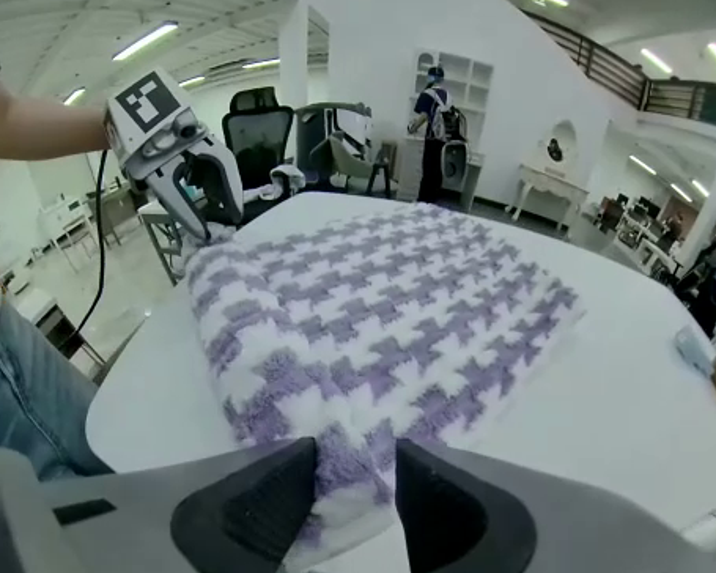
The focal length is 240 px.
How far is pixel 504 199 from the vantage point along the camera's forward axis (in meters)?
4.171

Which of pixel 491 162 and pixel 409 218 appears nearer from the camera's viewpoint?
pixel 409 218

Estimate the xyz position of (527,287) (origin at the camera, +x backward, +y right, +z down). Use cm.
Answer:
(-27.6, 22.1, -0.6)

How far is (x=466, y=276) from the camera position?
296 millimetres

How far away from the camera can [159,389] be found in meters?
0.157

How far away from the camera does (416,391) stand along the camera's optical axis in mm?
171

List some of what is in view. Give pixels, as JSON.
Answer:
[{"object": "bunched towel", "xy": [350, 474]}]

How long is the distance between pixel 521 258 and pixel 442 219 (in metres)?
0.168

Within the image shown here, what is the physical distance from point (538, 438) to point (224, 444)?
0.242 metres

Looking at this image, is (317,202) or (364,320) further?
(317,202)

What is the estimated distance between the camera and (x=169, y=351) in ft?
0.622

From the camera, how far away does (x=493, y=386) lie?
0.570ft

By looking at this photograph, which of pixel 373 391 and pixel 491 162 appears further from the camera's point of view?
pixel 491 162

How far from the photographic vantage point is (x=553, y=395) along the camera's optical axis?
6.48 inches

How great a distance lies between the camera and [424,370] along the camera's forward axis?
0.186 m

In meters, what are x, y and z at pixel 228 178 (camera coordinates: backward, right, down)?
(-0.263, -0.154, -0.136)

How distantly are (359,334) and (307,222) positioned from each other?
0.260 meters

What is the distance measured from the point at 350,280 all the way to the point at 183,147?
0.247 meters
